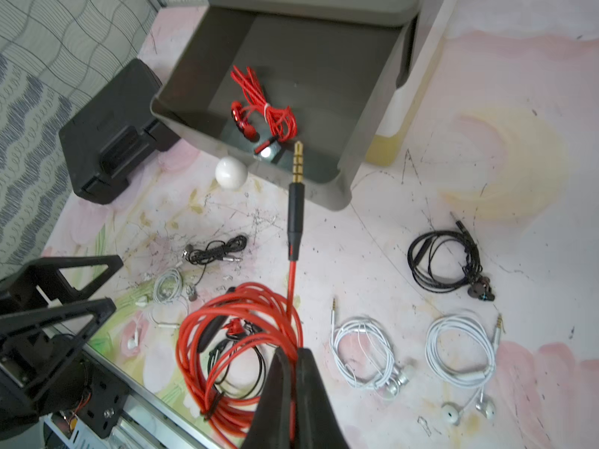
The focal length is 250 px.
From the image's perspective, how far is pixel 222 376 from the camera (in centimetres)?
35.6

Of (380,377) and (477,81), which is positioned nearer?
(380,377)

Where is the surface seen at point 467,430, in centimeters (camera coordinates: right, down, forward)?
(17.6, 20.2, 27.6)

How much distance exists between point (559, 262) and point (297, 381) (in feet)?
1.169

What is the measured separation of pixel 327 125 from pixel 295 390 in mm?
210

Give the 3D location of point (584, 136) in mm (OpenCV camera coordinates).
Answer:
(341, -99, 313)

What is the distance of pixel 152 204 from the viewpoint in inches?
18.48

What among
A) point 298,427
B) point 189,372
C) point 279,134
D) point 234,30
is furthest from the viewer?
point 234,30

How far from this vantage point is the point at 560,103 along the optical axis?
32.8 cm

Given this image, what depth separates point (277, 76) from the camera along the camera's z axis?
26.7 cm

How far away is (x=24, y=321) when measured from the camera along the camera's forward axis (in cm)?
17.9

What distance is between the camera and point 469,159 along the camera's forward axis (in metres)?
0.341

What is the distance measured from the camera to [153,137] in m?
0.450

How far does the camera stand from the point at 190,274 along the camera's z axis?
411 millimetres

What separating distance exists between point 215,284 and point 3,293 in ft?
0.735

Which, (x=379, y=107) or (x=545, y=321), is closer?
(x=379, y=107)

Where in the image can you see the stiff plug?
(298, 159)

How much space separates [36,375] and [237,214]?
277 millimetres
